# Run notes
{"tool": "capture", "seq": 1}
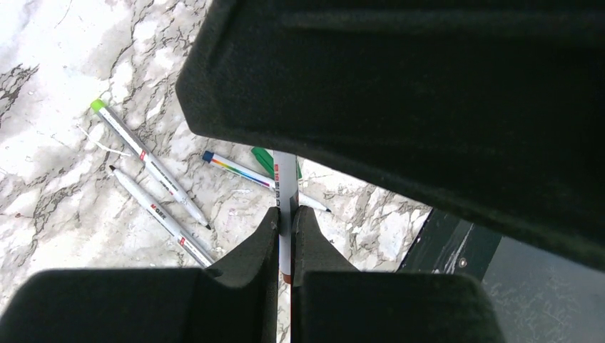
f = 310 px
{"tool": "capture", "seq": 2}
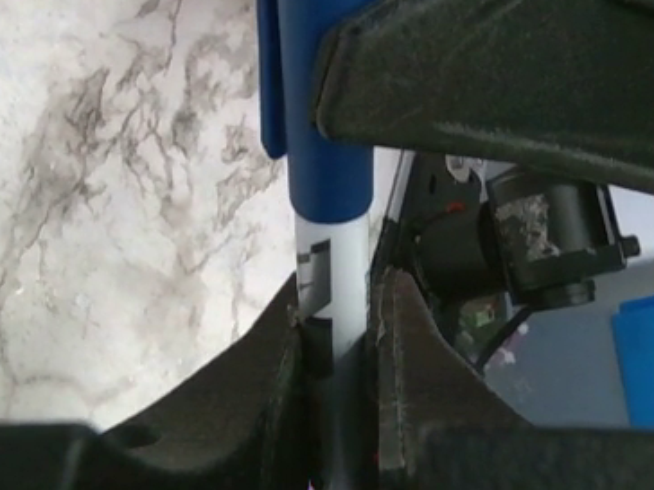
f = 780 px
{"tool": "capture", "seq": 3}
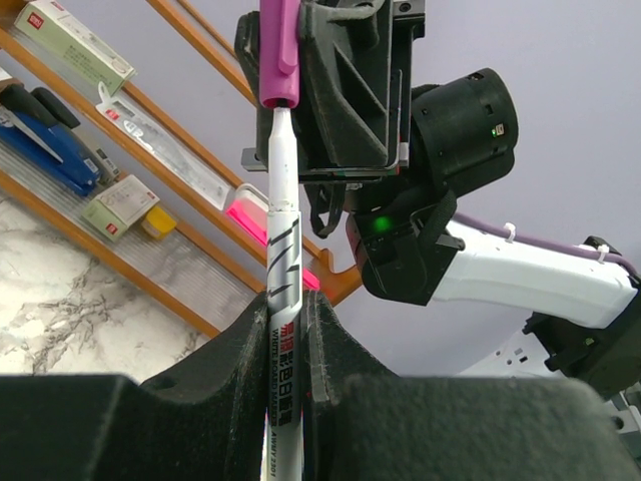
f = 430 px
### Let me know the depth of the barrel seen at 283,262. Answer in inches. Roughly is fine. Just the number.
5

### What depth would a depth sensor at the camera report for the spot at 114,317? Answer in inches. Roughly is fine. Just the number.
20

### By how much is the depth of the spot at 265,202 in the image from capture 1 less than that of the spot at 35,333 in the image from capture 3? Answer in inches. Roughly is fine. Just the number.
5

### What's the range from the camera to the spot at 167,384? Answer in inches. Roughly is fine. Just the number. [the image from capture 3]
3

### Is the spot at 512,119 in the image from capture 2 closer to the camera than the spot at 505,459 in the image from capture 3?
no

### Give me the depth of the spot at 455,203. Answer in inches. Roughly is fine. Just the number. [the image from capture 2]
23

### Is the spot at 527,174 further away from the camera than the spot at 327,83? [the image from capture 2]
yes

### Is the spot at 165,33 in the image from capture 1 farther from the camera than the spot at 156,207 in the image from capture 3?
no

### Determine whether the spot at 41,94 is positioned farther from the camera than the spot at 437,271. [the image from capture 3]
yes

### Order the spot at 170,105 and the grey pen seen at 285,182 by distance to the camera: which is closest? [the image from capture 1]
grey pen seen at 285,182

